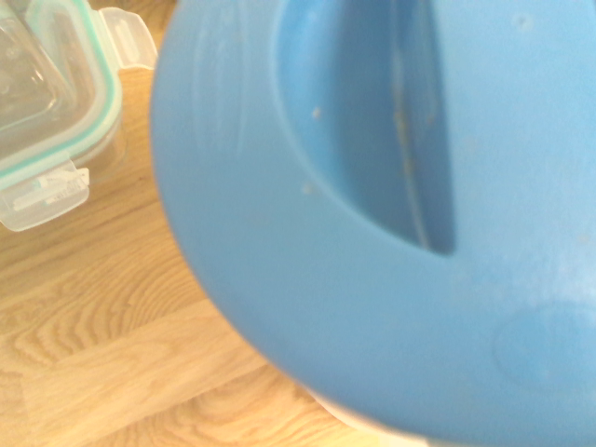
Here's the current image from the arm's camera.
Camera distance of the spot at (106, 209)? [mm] 360 mm
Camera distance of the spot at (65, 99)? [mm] 320 mm
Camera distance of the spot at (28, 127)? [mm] 312 mm
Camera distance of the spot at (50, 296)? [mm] 342 mm
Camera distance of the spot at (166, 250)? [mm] 348 mm
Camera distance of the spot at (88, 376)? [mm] 324 mm
